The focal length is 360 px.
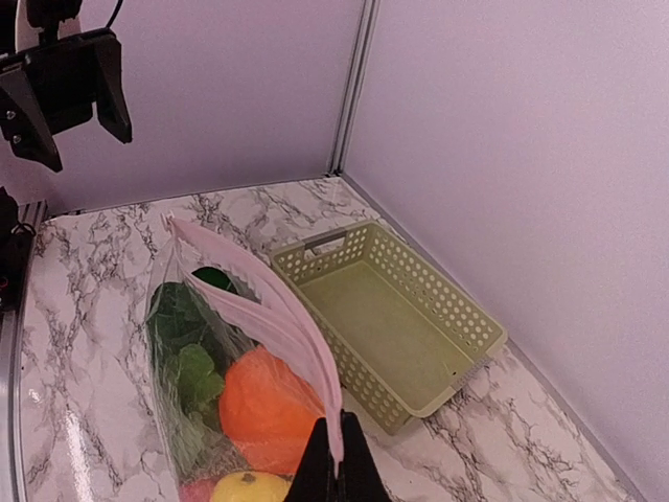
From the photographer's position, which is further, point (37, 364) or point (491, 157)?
point (491, 157)

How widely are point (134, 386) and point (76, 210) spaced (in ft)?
1.51

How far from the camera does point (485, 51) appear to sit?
510mm

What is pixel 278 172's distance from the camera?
893mm

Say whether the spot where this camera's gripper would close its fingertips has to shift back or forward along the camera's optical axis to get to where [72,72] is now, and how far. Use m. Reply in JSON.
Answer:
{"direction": "forward", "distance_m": 0.094}

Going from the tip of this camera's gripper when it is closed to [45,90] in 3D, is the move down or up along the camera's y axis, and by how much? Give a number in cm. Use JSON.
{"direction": "up", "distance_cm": 16.2}

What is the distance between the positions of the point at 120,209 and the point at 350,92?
1.964 ft

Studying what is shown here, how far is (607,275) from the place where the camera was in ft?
1.31

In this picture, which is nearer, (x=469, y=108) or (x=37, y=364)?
(x=37, y=364)

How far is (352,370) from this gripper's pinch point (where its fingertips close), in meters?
0.33

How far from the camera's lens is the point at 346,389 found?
43.9cm

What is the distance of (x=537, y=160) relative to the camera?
0.48 m

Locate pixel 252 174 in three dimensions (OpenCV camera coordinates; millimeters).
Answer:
(-181, -181, 857)

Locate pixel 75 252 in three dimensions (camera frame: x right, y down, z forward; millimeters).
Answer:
(-439, 7, 527)

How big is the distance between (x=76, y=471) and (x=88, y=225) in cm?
46.3

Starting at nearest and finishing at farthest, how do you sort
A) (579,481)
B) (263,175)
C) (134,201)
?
(579,481) → (134,201) → (263,175)

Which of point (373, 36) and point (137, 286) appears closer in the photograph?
point (137, 286)

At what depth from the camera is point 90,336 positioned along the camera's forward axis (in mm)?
414

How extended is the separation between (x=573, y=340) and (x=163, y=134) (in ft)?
2.79

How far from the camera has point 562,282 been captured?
46.8cm

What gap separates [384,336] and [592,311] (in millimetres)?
322

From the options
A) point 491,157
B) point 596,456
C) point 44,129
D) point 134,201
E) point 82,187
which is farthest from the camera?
point 134,201

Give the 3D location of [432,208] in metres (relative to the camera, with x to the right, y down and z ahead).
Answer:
(0.211, -0.079, 0.698)

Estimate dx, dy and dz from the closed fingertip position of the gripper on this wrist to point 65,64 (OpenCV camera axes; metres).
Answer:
(-0.179, -0.176, 0.083)

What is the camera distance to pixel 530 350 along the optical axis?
0.53 metres

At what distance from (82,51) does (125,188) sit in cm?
59.1

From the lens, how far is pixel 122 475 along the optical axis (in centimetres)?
29.0
